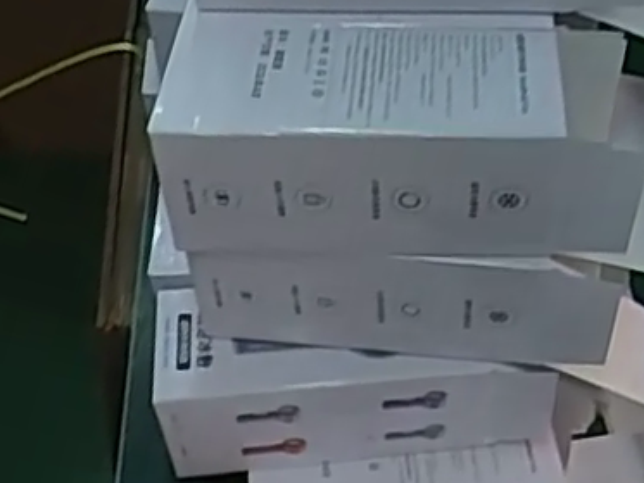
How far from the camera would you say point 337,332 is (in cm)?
49.0

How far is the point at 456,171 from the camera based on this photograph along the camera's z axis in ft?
1.318

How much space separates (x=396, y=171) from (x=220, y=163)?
7.0 centimetres

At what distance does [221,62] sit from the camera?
480 millimetres

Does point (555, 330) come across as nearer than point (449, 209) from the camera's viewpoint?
No

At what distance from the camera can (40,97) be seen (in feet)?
5.315

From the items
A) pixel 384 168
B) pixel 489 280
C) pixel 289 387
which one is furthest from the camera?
pixel 289 387

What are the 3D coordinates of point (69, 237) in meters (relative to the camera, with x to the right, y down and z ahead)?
(-0.530, -0.009, 2.181)

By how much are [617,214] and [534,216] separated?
3.2cm

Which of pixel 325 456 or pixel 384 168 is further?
pixel 325 456

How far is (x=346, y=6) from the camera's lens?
44.5 centimetres

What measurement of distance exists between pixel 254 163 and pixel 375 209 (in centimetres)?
5.3

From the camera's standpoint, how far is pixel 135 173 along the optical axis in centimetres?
89.1

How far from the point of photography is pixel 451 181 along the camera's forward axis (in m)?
0.407

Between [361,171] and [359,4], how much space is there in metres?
0.082

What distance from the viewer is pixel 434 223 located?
0.426 m

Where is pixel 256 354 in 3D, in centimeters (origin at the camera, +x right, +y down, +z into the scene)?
(-3.2, 5.5, 50.7)

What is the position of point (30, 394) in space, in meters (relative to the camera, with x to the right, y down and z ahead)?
(-0.579, 0.303, 2.055)

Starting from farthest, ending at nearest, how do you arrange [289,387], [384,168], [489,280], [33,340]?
[33,340] > [289,387] > [489,280] > [384,168]

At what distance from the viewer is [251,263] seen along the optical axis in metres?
0.464

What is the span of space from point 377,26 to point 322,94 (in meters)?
0.050

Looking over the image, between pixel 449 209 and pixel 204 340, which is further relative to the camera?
pixel 204 340

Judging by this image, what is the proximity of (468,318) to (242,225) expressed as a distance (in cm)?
11.1
